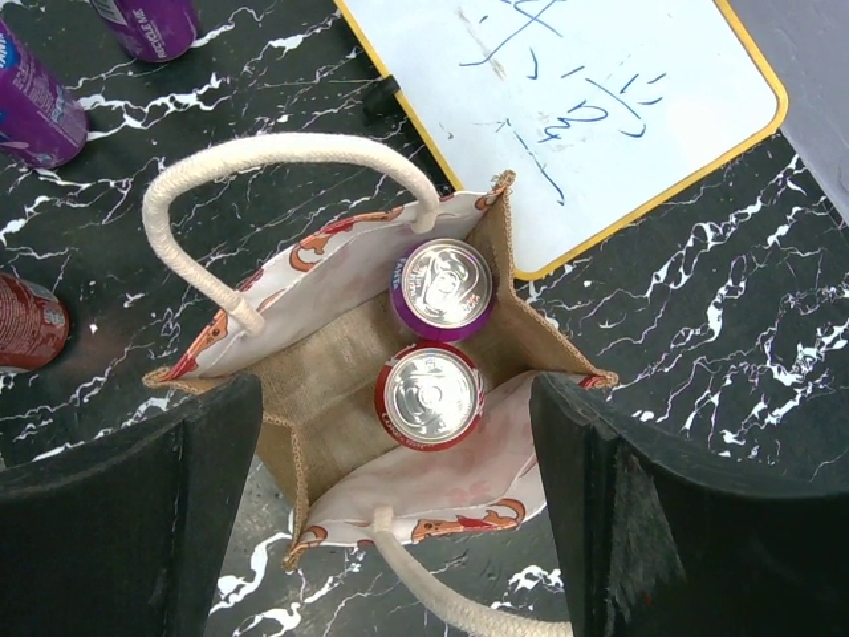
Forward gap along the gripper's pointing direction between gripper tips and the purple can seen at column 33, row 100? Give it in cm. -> 24.2 centimeters ahead.
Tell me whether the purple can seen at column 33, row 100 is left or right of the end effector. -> The answer is left.
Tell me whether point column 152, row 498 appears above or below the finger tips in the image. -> In the image, point column 152, row 498 is below the finger tips.
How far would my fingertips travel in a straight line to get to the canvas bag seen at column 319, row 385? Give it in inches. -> It's 10.2 inches.
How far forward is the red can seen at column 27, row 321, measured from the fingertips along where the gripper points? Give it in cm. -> Something like 13.0 centimeters.
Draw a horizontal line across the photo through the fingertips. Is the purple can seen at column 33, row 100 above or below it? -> In the photo, the purple can seen at column 33, row 100 is above the fingertips.
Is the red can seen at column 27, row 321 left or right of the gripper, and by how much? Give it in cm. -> Looks like 24.0 centimeters left.
